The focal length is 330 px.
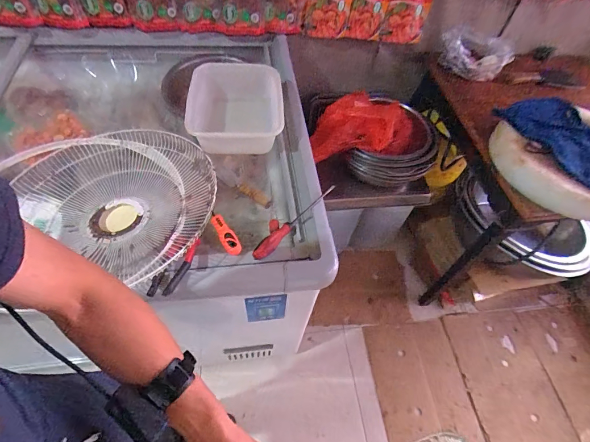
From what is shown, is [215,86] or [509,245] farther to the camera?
[509,245]

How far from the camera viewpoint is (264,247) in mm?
692

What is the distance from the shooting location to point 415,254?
154.2cm

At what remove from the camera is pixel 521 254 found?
125.1cm

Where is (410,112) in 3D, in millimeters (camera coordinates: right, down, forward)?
(442, -416, 1265)

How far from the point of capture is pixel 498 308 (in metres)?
1.459

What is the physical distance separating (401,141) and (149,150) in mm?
832

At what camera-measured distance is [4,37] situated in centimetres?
102.4

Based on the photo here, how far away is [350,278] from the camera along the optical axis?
4.906ft

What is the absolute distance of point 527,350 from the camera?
1.358 meters

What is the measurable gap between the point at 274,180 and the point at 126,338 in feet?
2.012

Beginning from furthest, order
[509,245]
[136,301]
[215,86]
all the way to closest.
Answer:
[509,245] > [215,86] > [136,301]

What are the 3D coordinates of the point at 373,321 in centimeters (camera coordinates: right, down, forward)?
(33.2, 42.6, 139.7)

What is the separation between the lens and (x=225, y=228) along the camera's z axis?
0.702 metres

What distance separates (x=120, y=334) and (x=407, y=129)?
1.104m

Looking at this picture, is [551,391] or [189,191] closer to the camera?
[189,191]

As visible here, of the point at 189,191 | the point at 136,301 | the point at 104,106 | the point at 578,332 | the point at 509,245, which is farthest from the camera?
the point at 578,332

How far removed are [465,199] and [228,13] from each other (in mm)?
1180

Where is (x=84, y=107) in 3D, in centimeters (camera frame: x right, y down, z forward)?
(-73.4, -39.8, 115.1)

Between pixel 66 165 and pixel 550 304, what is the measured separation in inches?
74.00

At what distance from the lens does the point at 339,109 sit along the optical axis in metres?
1.145

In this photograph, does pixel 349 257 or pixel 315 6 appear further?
pixel 349 257

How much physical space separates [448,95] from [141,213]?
3.942 feet
